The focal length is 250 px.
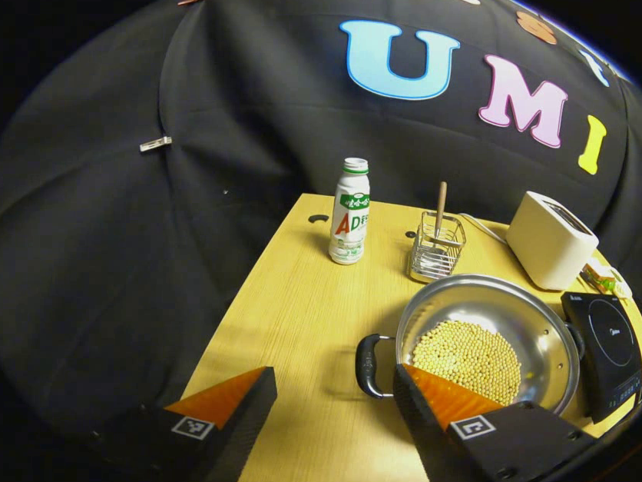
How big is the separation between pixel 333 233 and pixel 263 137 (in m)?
0.412

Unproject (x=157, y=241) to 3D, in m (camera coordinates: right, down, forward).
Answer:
(-0.434, -0.007, 0.554)

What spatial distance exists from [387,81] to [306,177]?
0.391 m

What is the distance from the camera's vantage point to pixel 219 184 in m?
0.676

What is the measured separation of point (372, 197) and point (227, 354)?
62.2 cm

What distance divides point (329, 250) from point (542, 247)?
45.4cm

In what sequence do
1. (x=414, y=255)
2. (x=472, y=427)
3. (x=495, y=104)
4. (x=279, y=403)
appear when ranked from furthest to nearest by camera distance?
(x=495, y=104)
(x=414, y=255)
(x=279, y=403)
(x=472, y=427)

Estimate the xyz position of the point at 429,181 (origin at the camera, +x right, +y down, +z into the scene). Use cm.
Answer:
(32.5, -21.0, 68.9)

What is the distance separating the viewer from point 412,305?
26.9cm

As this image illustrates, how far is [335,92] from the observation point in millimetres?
541

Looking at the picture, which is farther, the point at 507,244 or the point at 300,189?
the point at 300,189

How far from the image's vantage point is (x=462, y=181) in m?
0.670

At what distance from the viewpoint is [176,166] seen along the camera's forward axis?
22.98 inches

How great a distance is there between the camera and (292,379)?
243mm

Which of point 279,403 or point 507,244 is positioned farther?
point 507,244

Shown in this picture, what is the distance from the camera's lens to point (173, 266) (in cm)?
60.7

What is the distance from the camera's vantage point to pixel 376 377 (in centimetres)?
24.8
